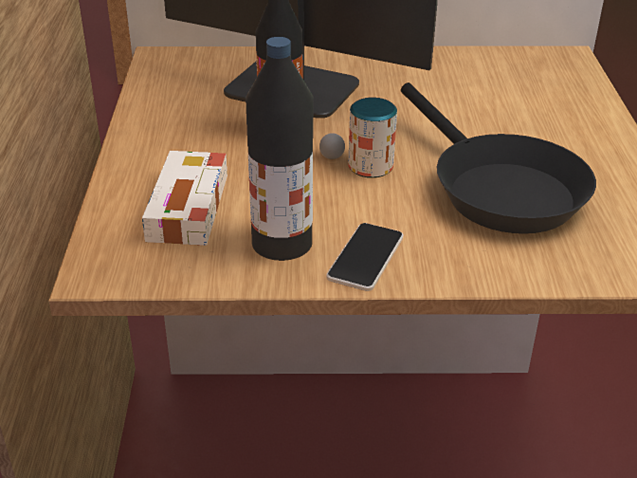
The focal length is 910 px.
* **the ball at pixel x=332, y=146 or the phone at pixel x=365, y=257 in front:** the phone
* **extra depth of pixel x=118, y=129 over pixel x=283, y=213:** 1.1 ft
* **pixel x=372, y=276 range from camera:** 4.1 ft
* **closer: pixel x=504, y=95 or pixel x=328, y=192:** pixel x=328, y=192
